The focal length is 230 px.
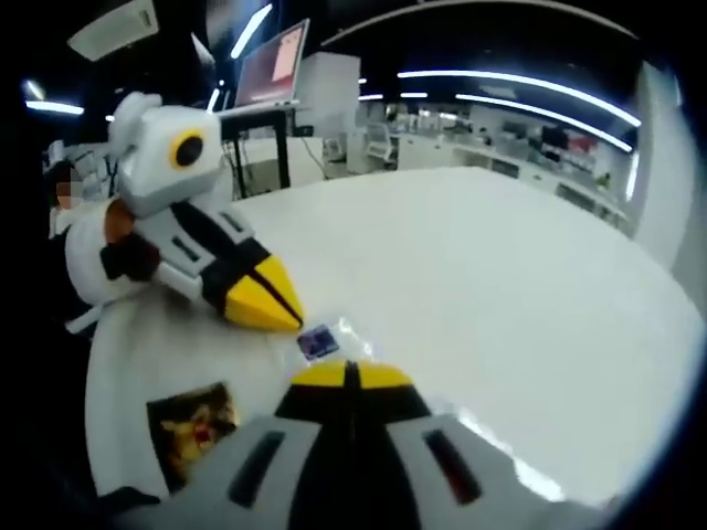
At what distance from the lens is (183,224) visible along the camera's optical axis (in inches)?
5.20

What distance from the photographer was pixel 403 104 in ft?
14.29

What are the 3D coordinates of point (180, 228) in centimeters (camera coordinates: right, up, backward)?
(-11.7, 2.3, -12.4)

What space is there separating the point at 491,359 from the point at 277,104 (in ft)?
1.78

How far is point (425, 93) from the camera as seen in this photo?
4.01 metres

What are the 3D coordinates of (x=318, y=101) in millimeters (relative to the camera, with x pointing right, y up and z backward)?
(-646, 3032, -3570)

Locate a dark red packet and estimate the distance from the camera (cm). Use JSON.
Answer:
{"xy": [197, 425], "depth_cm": 8.1}

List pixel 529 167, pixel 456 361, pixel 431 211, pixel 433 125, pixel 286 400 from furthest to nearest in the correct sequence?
pixel 433 125 > pixel 529 167 > pixel 431 211 > pixel 456 361 > pixel 286 400

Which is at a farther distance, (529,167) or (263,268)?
(529,167)

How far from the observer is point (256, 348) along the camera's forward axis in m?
0.14

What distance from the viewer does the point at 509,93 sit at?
302.5cm

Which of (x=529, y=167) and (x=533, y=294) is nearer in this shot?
(x=533, y=294)

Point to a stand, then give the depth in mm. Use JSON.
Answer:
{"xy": [281, 149], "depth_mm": 647}

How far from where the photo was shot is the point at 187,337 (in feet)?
0.45

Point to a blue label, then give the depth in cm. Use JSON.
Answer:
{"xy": [318, 342], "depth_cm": 14.2}

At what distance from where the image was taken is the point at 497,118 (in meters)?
3.56

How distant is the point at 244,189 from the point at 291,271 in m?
1.39

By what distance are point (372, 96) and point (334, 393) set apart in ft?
19.52

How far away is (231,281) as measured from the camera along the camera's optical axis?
128mm

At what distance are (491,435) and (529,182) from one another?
2312 millimetres
